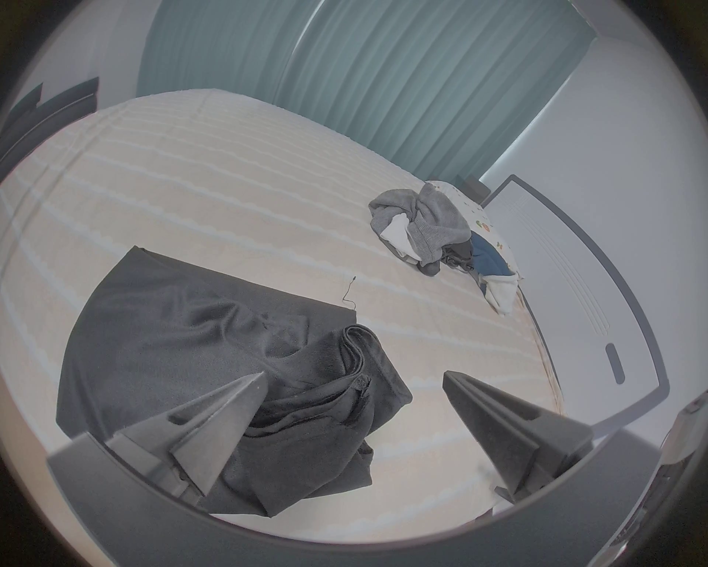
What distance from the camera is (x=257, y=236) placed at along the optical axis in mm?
242

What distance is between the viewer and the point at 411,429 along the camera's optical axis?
0.618ft

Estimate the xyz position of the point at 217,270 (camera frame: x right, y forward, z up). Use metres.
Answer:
(-0.152, 0.188, 0.015)

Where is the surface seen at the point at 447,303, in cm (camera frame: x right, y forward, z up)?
(20.0, 38.1, -4.1)

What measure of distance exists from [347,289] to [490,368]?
0.35 metres

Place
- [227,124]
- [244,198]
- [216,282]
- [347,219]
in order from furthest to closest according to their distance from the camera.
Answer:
1. [227,124]
2. [347,219]
3. [244,198]
4. [216,282]

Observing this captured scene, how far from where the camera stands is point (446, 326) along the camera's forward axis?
334 mm

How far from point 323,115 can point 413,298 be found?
147.8 cm

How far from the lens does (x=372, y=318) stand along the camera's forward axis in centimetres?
25.9

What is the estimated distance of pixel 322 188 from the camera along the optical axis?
406 mm

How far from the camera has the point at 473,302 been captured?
0.46 meters

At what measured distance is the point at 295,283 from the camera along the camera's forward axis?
9.10 inches

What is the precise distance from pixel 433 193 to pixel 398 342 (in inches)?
13.67

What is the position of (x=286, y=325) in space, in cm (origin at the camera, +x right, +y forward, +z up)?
(-6.6, 18.2, -4.1)

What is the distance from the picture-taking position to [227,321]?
0.15 m

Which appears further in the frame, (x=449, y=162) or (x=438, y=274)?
(x=449, y=162)

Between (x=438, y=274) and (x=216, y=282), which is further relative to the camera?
(x=438, y=274)

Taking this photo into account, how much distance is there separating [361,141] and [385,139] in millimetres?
179

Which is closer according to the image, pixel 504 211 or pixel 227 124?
pixel 227 124

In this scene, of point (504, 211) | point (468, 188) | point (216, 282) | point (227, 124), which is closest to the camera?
point (216, 282)

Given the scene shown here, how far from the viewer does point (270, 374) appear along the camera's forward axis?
141mm

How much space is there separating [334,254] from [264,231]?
0.11 metres

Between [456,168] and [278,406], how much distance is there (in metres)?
1.84
